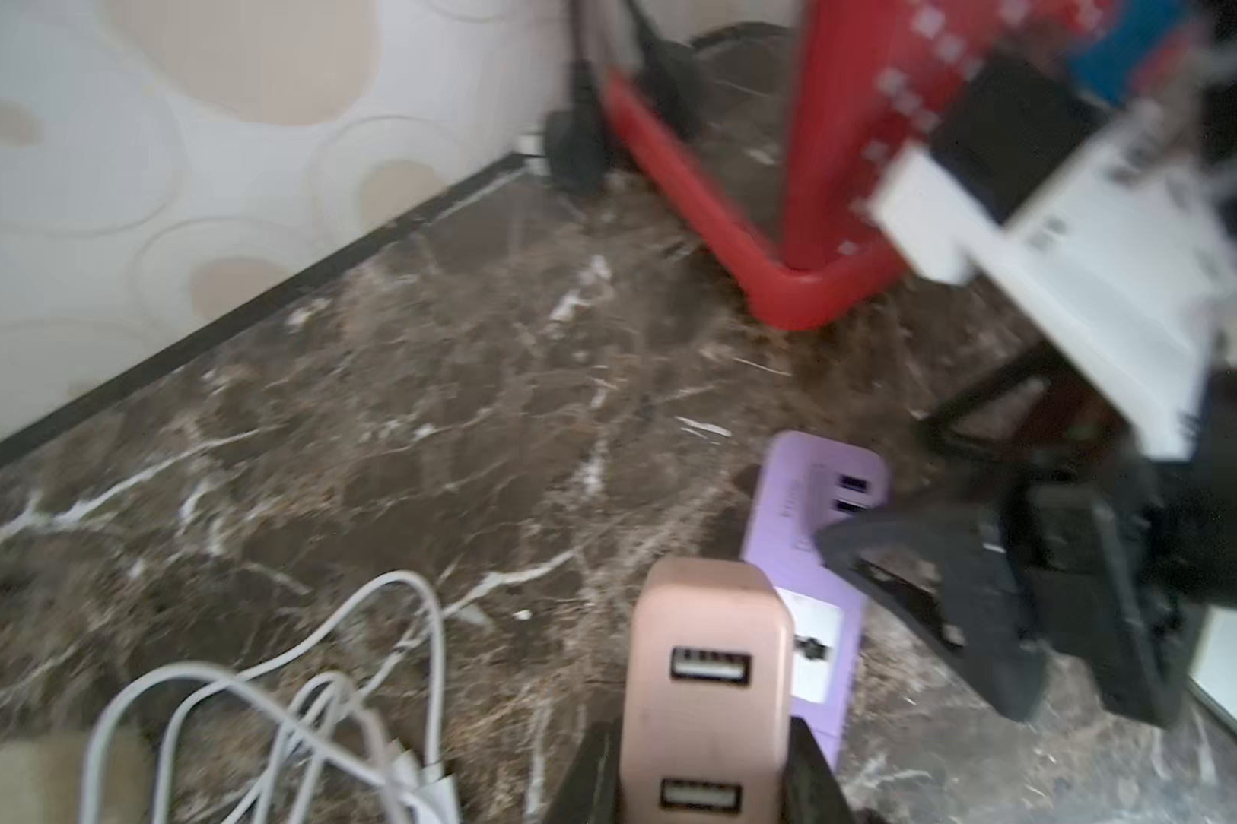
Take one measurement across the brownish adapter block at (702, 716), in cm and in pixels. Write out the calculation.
Physical span ~ 2.6 cm
Opposite edges: (624, 712), (788, 721)
Span in pixels = sqrt((788 - 624)**2 + (721 - 712)**2) = 164 px
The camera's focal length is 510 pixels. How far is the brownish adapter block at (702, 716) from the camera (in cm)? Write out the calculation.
Distance from the camera = focal length * physical span / span in pixels = 510 * 2.6 / 164 = 8.1 cm
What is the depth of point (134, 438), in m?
0.282
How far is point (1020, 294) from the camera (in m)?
0.121
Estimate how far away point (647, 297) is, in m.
0.275
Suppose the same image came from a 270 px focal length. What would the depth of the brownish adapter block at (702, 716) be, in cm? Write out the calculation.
Distance from the camera = focal length * physical span / span in pixels = 270 * 2.6 / 164 = 4.3 cm
